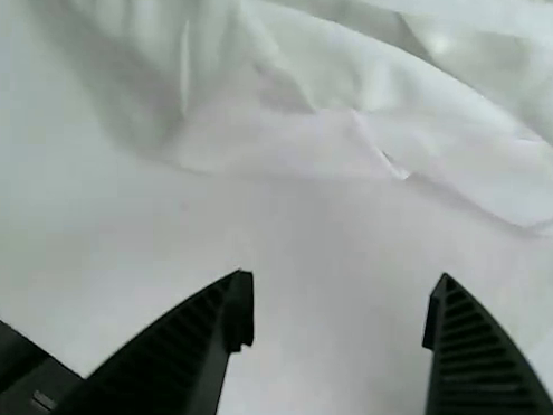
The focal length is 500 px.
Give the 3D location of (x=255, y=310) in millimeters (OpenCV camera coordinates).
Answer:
(-10, 49, 241)

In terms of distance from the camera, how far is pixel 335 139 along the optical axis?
202mm

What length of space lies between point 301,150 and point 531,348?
0.438 feet

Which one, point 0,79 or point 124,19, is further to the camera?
point 0,79

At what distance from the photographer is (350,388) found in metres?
0.239

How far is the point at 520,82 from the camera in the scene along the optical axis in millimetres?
174

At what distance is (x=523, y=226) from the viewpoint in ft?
0.681

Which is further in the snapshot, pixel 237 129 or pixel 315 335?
pixel 315 335

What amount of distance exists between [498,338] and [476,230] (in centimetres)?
12.4

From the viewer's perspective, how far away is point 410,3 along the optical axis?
6.86 inches

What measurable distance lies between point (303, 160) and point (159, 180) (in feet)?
0.235

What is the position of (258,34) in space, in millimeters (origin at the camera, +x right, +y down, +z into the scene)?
(-6, -56, 164)

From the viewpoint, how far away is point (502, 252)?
0.217 metres

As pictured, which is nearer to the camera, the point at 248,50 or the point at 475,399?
the point at 475,399

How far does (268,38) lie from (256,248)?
0.102m

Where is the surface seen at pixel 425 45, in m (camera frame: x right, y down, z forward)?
(0.055, -0.060, 0.189)

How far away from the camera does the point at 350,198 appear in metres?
0.224

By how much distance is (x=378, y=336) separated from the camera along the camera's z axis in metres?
0.233

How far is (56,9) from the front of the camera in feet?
0.764

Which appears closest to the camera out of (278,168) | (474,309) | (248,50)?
(474,309)

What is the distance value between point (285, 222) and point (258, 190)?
19mm

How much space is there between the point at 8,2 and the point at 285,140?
148 mm

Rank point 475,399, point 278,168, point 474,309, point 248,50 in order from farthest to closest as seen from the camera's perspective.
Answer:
point 278,168, point 248,50, point 474,309, point 475,399
